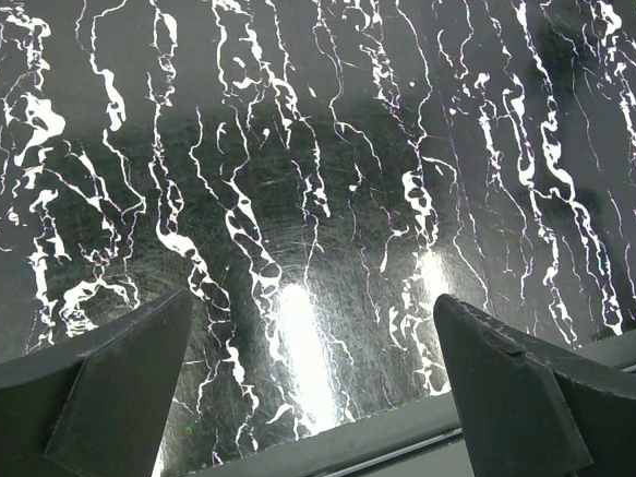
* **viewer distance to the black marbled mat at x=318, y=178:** 37.7 cm
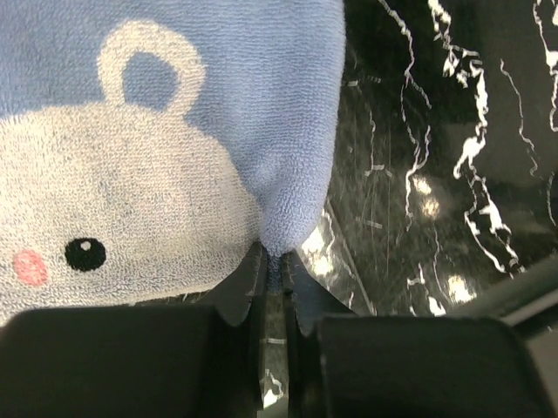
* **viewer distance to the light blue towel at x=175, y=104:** 12.7 cm
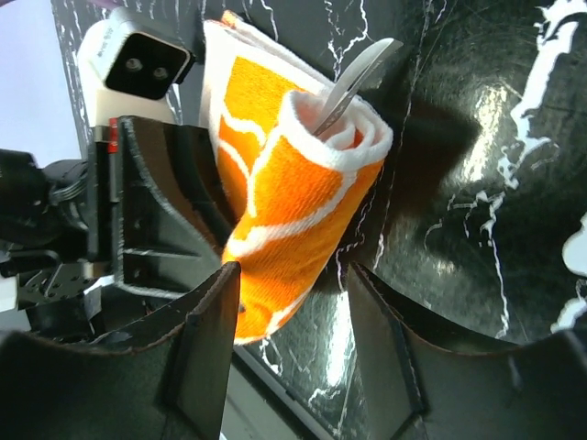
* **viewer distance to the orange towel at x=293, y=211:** 13.0 cm
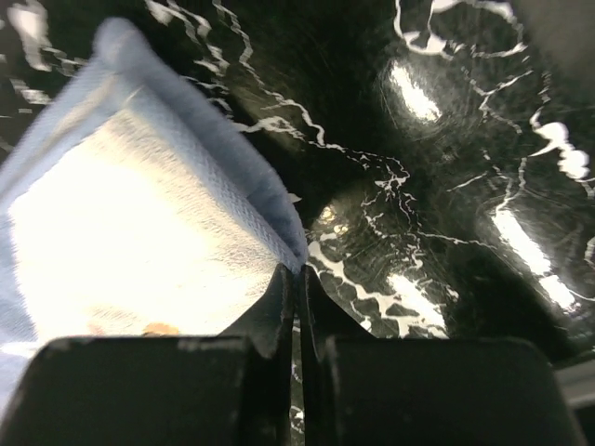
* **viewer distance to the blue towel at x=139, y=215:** 16.0 cm
